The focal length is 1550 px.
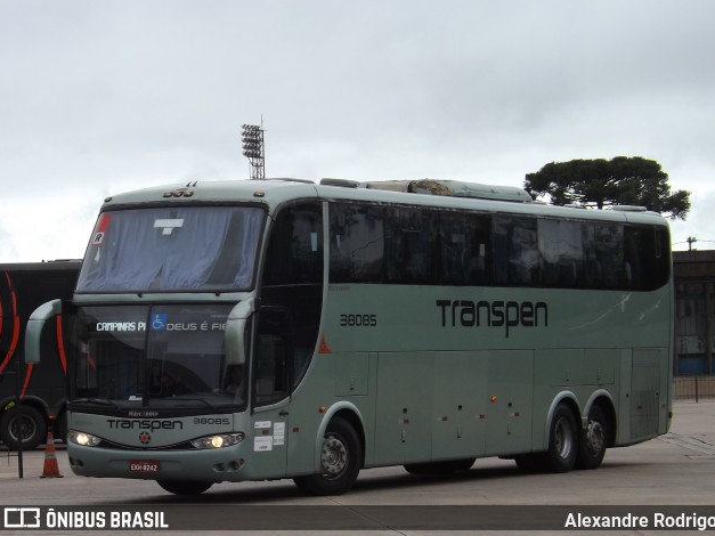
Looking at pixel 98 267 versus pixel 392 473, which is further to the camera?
pixel 392 473

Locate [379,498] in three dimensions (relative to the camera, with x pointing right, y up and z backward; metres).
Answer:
(0.28, -2.96, -19.87)

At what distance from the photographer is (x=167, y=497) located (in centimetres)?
2060

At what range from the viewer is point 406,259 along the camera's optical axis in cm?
2176

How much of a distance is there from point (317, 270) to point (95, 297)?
9.36ft

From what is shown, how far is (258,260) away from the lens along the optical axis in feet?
62.3

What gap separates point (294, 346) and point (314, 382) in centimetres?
61

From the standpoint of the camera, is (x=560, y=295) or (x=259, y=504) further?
(x=560, y=295)

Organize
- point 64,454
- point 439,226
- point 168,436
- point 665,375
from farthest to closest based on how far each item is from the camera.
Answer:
1. point 64,454
2. point 665,375
3. point 439,226
4. point 168,436

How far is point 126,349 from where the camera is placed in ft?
62.8

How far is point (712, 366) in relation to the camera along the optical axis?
75.3m

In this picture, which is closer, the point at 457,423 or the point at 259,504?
the point at 259,504

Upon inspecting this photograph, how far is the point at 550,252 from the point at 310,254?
6.15m

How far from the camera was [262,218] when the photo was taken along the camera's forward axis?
1927cm

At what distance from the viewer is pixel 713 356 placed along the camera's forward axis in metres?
75.2

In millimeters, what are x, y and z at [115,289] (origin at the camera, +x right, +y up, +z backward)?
(-3037, -265, -19490)

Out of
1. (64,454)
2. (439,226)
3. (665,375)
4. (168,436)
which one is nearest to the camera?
(168,436)

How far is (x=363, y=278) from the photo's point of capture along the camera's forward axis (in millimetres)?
20859

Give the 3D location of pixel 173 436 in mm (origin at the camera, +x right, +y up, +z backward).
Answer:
(-2218, -2032, -18738)

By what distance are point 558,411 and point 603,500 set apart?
6.01 m

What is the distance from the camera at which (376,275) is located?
69.3 ft

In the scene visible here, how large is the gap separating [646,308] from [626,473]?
11.7ft

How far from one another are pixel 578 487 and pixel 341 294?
4.49m
